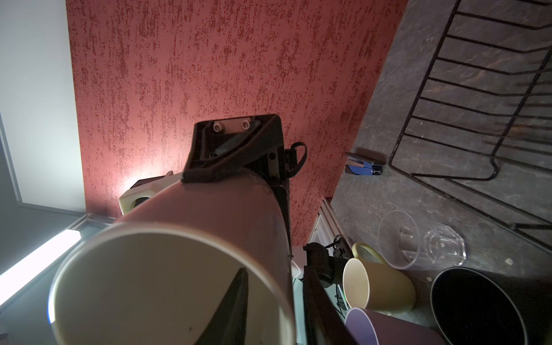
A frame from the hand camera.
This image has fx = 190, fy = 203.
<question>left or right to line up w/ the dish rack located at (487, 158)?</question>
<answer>The dish rack located at (487, 158)? right.</answer>
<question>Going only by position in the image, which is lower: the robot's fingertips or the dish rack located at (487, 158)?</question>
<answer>The robot's fingertips are lower in the image.</answer>
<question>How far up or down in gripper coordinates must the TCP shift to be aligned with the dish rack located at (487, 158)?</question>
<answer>The gripper should go 3.0 centimetres down.</answer>
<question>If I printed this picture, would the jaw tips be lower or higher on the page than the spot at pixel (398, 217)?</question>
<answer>The jaw tips are lower in the picture.</answer>
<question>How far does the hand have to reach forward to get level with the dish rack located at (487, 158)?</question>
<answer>Approximately 19.4 centimetres.</answer>
